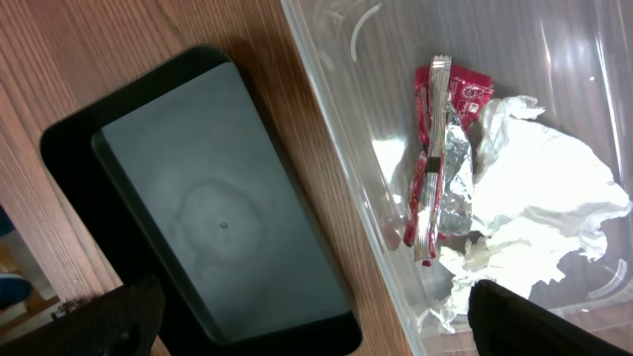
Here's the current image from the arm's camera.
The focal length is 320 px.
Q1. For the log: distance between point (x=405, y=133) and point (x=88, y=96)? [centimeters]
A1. 27.4 centimeters

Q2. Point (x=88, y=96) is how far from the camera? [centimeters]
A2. 28.1 centimeters

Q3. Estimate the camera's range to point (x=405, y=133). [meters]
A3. 0.251 meters

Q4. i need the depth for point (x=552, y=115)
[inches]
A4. 9.1 inches

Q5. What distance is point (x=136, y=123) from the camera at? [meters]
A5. 0.281 meters

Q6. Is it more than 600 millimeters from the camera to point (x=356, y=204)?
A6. no

